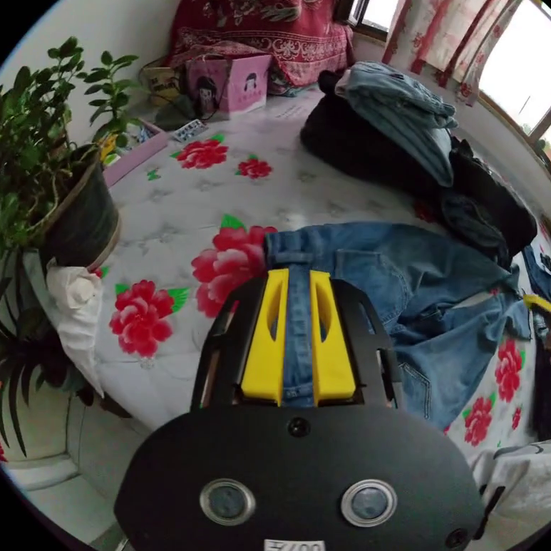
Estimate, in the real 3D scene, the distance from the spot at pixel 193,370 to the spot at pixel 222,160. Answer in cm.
My estimate is 46.3cm.
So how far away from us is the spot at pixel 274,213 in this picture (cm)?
It's 39.7cm away.
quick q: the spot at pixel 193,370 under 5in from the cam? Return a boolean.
False
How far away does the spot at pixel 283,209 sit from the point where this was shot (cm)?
Around 40.3cm.
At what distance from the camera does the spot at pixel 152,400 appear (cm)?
It's about 25.2cm away.
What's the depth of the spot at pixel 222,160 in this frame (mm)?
451mm.
